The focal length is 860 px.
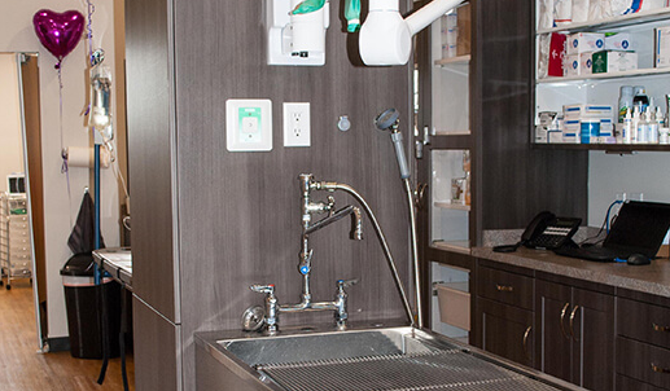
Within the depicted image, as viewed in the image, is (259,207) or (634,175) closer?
(259,207)

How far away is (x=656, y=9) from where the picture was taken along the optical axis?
359 centimetres

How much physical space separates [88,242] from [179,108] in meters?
3.82

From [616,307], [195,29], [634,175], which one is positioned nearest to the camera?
[195,29]

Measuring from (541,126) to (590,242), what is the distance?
2.10 feet

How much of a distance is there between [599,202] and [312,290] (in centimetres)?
244

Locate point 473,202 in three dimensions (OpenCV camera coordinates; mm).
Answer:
(705, 36, 4388)

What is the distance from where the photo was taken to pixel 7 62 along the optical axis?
963cm

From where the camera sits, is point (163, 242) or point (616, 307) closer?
point (163, 242)

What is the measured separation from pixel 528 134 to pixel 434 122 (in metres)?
0.65

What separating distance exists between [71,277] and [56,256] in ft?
1.13

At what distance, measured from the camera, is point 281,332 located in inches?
92.9

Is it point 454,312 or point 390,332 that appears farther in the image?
point 454,312

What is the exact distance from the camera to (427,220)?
496 cm

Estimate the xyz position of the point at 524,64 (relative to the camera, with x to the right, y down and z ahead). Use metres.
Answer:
(0.96, -0.66, 4.36)

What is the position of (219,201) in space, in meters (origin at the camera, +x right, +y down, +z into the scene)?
(-0.32, 0.02, 2.39)

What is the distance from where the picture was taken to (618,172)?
4307 millimetres

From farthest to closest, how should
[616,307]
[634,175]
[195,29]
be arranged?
[634,175] > [616,307] > [195,29]

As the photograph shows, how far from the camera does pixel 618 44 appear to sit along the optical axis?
12.8ft

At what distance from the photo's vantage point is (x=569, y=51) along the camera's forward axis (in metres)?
4.11

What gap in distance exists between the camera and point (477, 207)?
4368mm

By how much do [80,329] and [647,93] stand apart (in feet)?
12.6

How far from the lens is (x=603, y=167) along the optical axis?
4424 millimetres
